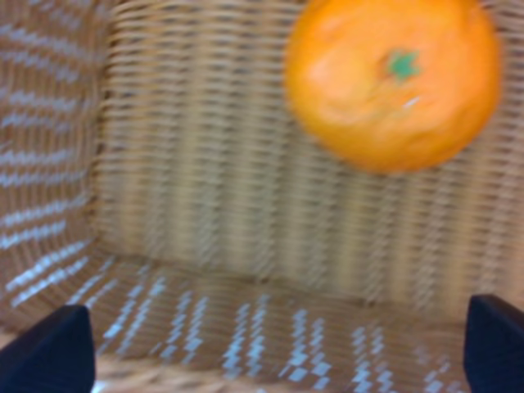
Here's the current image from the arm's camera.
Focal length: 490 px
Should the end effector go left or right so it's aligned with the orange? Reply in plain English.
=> To line up with the orange, the gripper must shift right.
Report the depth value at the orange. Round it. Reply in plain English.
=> The orange lies at roughly 15 centimetres from the camera.
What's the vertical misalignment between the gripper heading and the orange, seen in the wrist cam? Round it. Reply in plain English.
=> Aligning the fingers with the orange, as seen in the wrist camera, takes a vertical move of 5 centimetres up.
